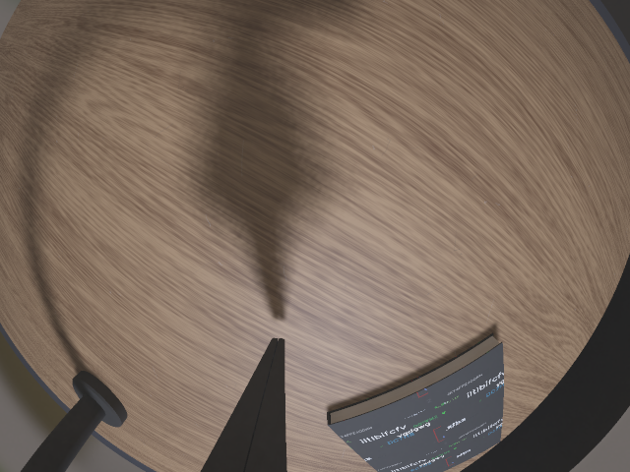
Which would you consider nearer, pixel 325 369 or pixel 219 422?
pixel 325 369

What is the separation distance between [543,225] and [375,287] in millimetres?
155

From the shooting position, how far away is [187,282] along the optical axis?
0.154 m

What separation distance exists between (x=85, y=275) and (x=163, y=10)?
23.6cm

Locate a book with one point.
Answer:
(430, 415)

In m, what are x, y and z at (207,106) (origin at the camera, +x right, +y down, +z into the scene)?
(-0.067, -0.080, 0.129)

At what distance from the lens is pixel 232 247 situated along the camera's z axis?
148 millimetres

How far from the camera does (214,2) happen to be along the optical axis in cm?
11.1

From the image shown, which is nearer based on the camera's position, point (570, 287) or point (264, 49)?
point (264, 49)

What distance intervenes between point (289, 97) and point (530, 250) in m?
0.209

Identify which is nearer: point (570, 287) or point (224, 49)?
point (224, 49)

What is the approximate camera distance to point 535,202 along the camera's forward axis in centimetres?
13.8

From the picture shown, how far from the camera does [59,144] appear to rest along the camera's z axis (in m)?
0.130

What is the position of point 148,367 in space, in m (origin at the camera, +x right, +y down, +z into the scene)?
(-0.157, 0.124, 0.174)

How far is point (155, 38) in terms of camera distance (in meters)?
0.115

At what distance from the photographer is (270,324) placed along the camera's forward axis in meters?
0.159

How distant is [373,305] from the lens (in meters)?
0.155

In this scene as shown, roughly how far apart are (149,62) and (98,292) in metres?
0.195
